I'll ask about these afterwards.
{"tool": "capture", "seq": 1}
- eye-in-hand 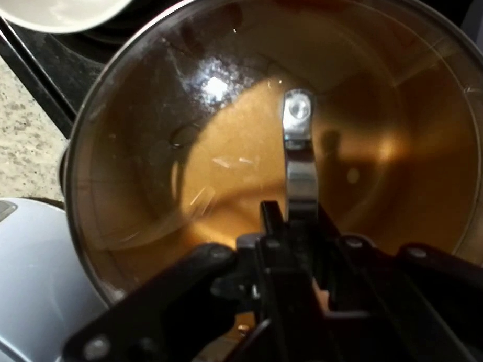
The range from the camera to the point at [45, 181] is 17.3in.
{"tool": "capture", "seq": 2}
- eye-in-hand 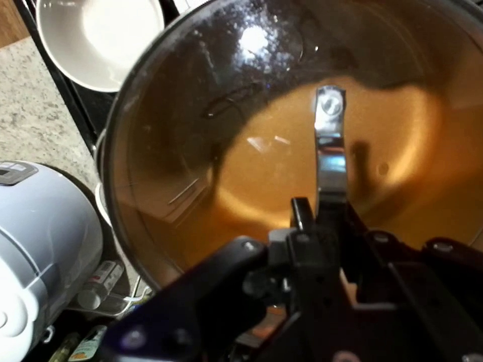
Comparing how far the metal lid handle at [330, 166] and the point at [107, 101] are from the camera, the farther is the point at [107, 101].
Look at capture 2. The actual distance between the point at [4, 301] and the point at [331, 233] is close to 19.1in.
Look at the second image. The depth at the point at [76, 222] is 24.3in.
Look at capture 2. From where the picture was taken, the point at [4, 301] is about 18.3in away.
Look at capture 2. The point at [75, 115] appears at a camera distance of 22.8in.
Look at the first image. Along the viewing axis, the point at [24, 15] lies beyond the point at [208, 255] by 5.6in.
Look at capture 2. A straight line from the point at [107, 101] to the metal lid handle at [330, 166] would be 19.8in long.
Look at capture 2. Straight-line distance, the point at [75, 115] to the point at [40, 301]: 10.8in.
